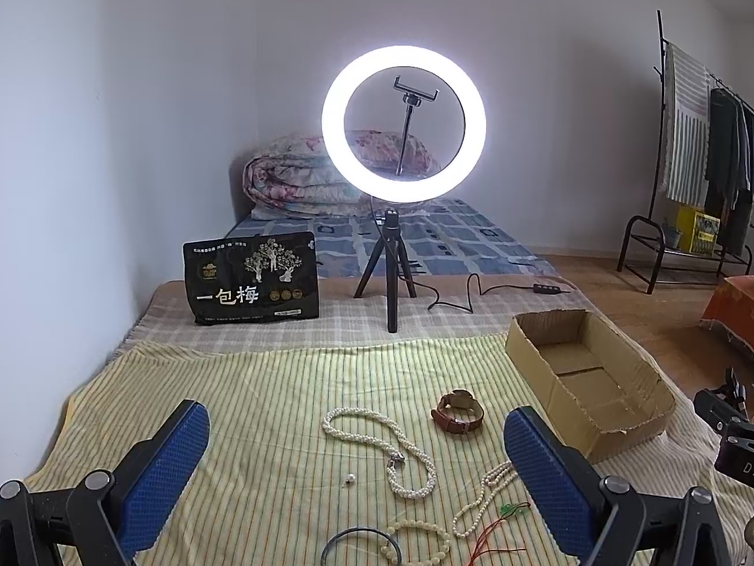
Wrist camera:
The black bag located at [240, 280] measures 14.8 cm across.
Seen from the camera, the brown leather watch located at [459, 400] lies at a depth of 42.8 cm.
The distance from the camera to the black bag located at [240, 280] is 59.7 cm.
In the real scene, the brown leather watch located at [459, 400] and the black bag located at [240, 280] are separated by 40.5 cm, point to point.
